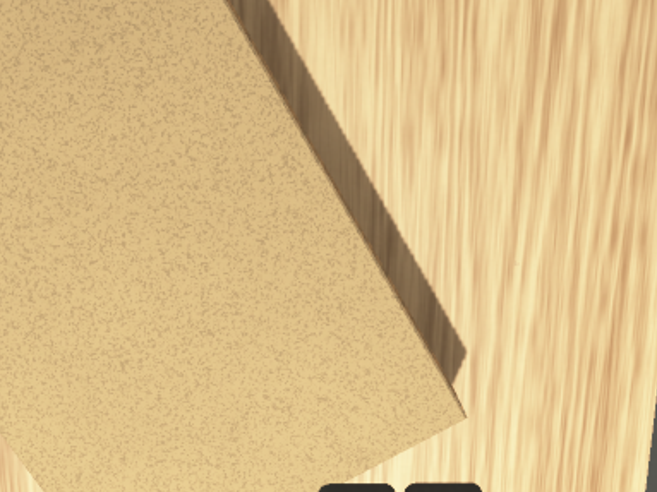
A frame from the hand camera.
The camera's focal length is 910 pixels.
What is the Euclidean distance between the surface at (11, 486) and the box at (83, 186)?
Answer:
About 12.5 centimetres.
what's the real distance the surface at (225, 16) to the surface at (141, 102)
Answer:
About 3.5 centimetres.
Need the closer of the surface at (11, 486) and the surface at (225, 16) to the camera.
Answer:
The surface at (225, 16).
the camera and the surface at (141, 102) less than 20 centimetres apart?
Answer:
No.
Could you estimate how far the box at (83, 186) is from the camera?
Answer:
About 27.0 centimetres.
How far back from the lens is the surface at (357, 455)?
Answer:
About 30.1 centimetres.
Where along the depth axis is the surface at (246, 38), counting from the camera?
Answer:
About 26.2 centimetres.
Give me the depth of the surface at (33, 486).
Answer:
About 32.5 centimetres.
